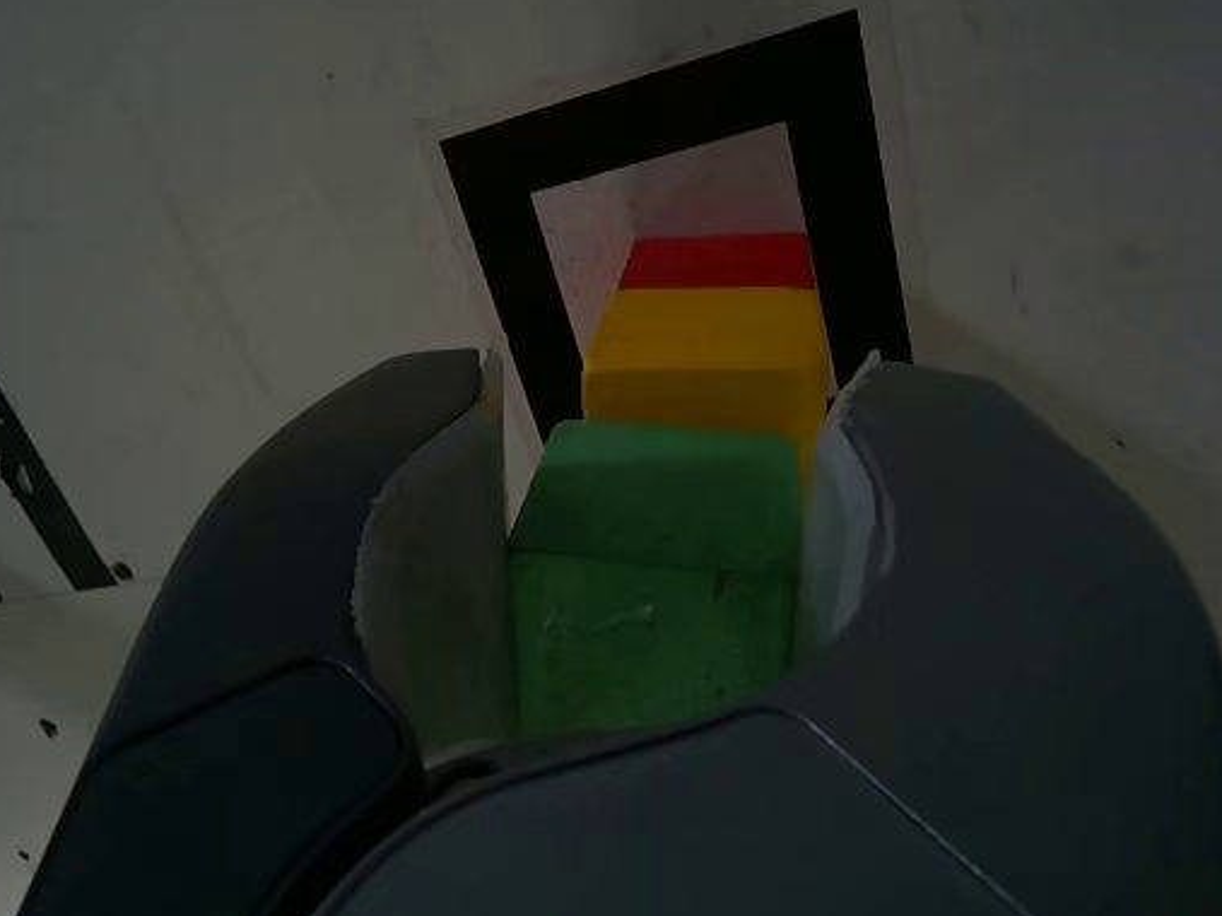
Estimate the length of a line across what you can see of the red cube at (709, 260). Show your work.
Real size ≈ 4.0 cm
Endpoints: (627, 260), (808, 260)
Apparent size = 808 − 627 = 181 px
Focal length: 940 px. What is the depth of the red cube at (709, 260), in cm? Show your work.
Depth = focal length × real size ÷ apparent size = 940 × 4.0 ÷ 181 = 20.8 cm
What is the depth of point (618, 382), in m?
0.149
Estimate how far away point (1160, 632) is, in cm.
6.5
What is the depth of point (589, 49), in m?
0.213
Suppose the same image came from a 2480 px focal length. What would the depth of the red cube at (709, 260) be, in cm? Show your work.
Depth = focal length × real size ÷ apparent size = 2480 × 4.0 ÷ 181 = 54.8 cm
